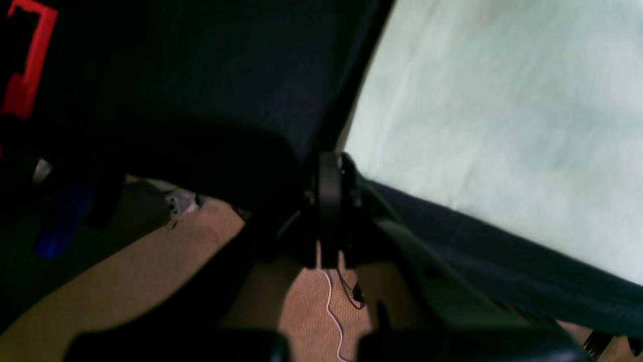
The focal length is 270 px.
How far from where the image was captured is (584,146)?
12.9 centimetres

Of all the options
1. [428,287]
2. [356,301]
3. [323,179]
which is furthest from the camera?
[356,301]

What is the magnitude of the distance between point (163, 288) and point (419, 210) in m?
1.136

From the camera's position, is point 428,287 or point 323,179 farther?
point 323,179

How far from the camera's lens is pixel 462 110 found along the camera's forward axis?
127mm

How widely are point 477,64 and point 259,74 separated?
10.0cm

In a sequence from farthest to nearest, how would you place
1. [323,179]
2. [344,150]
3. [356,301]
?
[356,301] → [344,150] → [323,179]

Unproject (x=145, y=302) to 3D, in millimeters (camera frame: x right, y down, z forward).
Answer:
(-680, 447, 1015)

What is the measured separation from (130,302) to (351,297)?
0.831m

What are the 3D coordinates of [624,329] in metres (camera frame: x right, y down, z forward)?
(0.168, 0.082, 0.149)

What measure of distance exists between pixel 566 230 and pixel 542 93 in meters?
0.071

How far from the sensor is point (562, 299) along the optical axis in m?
0.146

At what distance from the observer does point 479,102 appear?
126mm

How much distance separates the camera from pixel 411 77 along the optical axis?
4.88 inches

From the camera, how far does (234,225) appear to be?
3.023 feet

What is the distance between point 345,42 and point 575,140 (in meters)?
0.119

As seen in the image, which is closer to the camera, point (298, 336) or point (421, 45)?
point (421, 45)

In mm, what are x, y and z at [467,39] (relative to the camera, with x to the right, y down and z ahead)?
(62, -64, 120)

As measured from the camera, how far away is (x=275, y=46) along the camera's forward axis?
0.405ft

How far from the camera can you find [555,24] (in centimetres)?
11.8

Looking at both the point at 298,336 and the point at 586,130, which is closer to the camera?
the point at 586,130

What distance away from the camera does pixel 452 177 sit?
0.134 metres

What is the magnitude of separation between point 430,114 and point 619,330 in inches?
6.48
